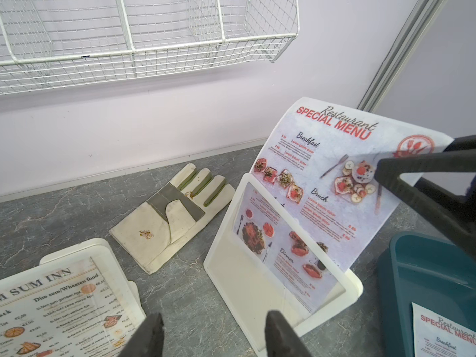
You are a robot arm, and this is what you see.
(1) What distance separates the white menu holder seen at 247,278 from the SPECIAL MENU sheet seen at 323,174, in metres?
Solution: 0.17 metres.
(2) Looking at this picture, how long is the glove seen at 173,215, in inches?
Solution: 10 inches.
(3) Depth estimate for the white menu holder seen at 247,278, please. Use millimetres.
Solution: 314 millimetres.
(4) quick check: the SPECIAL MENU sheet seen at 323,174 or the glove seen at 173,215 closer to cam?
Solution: The SPECIAL MENU sheet.
